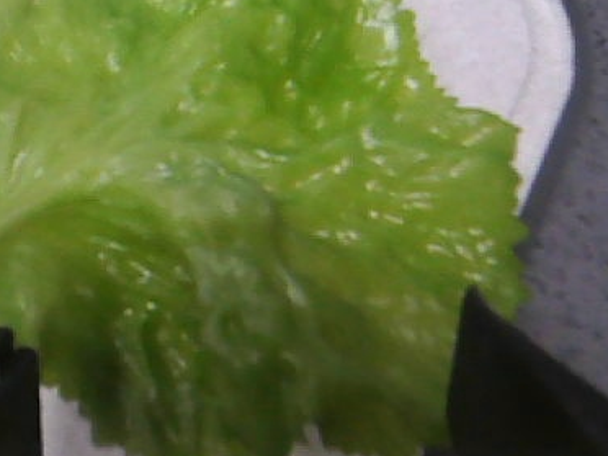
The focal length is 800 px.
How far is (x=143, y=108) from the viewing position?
15.1 cm

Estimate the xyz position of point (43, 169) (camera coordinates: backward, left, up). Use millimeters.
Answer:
(-142, 47, 10)

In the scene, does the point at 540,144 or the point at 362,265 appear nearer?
the point at 362,265

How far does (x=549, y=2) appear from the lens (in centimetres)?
20.8

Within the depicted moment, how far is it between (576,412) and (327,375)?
0.189 feet

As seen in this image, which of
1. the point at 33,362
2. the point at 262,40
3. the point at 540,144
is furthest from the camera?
the point at 540,144

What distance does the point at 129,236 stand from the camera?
0.14m

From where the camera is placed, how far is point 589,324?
186mm

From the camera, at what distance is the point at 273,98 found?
15.9 centimetres

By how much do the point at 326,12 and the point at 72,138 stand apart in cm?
6.1

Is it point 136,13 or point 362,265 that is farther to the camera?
point 136,13

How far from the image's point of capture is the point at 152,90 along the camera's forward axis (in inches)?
6.10

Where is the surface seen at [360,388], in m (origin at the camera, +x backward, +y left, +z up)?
(-0.143, -0.009, -0.027)

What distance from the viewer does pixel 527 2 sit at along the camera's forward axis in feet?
0.67

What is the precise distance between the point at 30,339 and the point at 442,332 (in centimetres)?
7.1

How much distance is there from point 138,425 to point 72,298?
0.083 feet

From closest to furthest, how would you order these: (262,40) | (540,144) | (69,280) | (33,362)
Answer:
(33,362) → (69,280) → (262,40) → (540,144)

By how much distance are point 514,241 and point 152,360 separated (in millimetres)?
71

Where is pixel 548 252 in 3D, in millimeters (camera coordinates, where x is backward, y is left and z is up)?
(-189, -55, -5)

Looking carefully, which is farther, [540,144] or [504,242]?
[540,144]

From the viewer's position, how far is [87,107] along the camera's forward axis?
0.15 m

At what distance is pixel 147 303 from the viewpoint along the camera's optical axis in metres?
0.14

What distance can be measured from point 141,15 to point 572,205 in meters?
0.11
